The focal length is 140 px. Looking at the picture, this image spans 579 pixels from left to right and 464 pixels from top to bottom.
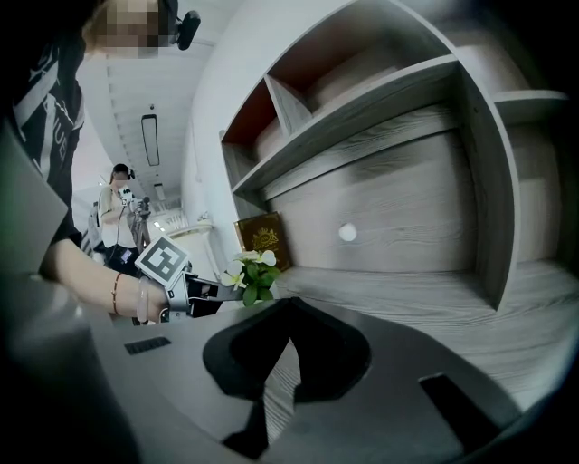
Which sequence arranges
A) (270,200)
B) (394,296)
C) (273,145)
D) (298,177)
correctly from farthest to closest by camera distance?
(270,200)
(273,145)
(298,177)
(394,296)

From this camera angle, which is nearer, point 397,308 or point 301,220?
point 397,308

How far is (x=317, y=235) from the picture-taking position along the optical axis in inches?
16.25

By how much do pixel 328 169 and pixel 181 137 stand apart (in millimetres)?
2860

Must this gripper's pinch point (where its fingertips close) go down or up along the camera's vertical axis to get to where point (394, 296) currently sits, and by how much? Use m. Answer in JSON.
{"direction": "down", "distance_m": 0.068}

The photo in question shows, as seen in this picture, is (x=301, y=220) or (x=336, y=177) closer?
(x=336, y=177)

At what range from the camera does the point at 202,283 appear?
199 mm

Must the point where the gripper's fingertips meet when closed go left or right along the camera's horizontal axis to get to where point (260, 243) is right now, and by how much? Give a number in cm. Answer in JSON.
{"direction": "left", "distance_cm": 9.7}

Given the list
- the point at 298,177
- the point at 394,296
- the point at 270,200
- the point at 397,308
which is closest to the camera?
the point at 397,308

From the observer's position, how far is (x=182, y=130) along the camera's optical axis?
1592mm

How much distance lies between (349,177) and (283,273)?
372 millimetres

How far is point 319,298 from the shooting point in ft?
0.927

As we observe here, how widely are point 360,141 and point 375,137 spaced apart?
3.4 cm

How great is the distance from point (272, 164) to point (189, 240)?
85.5cm

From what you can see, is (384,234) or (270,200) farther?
(270,200)

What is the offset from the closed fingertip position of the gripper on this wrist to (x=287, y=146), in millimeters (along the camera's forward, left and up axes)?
(140, 0, 223)

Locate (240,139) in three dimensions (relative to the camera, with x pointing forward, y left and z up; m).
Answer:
(0.453, 0.197, 0.360)

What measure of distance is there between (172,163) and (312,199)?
11.382 feet

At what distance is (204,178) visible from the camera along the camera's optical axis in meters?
1.143

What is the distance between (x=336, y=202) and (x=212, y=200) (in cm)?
112.8

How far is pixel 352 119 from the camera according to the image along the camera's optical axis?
0.185 m

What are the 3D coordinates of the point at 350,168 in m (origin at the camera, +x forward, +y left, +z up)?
(0.289, -0.140, 0.149)

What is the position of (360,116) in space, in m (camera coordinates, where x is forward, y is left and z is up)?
(0.178, -0.120, 0.198)

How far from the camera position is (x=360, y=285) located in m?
0.281

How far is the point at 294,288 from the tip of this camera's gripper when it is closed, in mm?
269

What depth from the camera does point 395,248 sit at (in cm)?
26.6

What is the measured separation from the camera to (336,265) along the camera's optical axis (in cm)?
39.3
